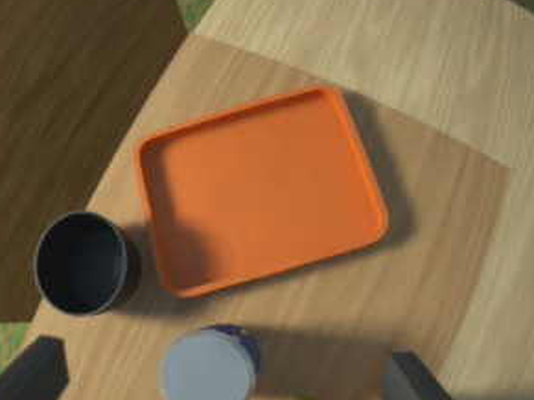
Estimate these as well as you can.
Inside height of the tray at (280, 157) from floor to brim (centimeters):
1.8 centimetres
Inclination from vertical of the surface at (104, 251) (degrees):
90 deg
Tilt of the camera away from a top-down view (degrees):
15 deg
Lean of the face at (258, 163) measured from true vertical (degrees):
90 deg
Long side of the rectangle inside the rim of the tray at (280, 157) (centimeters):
21.9 centimetres
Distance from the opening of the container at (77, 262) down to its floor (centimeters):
5.8 centimetres
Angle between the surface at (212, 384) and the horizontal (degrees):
0 deg
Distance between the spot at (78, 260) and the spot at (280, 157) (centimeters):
24.7 centimetres
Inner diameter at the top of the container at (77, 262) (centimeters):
9.7 centimetres
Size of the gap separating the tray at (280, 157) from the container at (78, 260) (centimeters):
1.6 centimetres
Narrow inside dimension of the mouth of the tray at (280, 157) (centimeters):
16.4 centimetres
